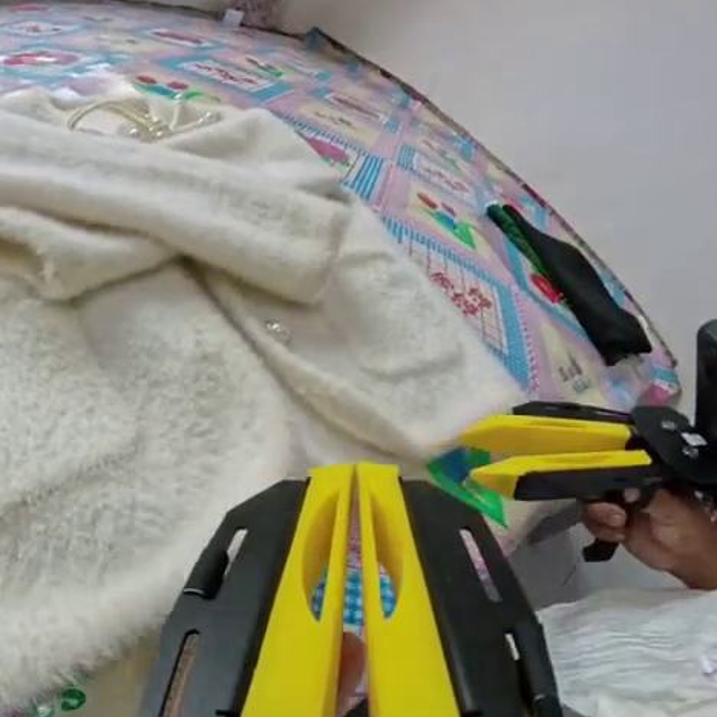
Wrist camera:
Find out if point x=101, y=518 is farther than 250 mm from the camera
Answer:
Nope.
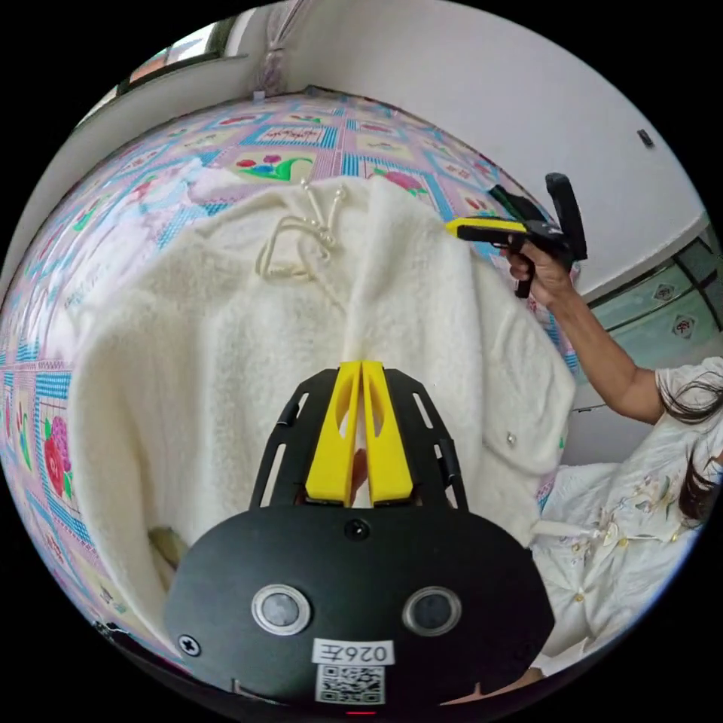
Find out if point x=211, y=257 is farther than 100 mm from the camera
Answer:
Yep.
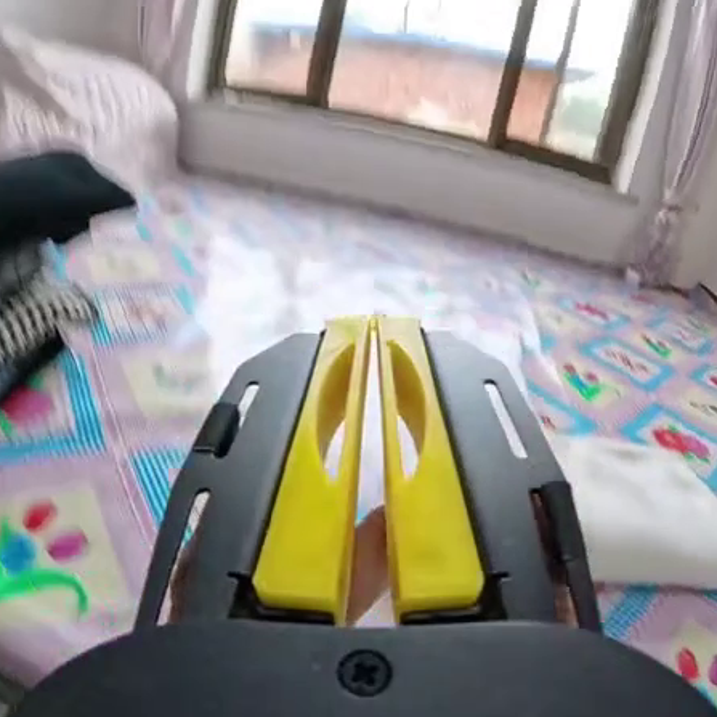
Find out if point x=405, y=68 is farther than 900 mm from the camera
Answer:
Yep.
